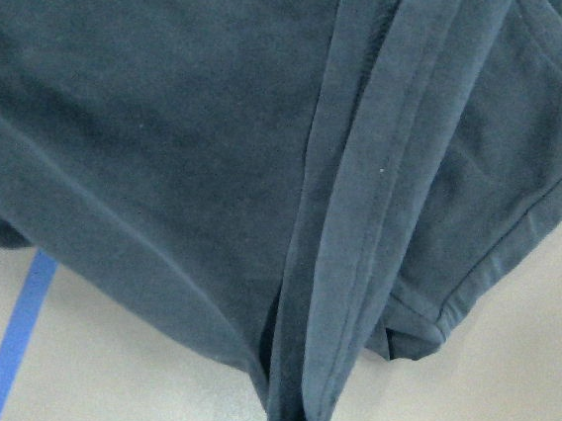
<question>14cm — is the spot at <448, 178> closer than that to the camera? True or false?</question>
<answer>False</answer>
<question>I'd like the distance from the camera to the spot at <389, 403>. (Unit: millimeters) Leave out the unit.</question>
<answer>209</answer>
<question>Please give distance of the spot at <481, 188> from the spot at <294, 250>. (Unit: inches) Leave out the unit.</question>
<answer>3.4</answer>
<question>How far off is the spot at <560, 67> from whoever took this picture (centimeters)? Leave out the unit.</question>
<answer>19.5</answer>
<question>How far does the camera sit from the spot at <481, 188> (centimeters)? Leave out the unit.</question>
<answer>19.8</answer>
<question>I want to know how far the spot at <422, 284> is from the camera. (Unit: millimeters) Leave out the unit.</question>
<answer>197</answer>
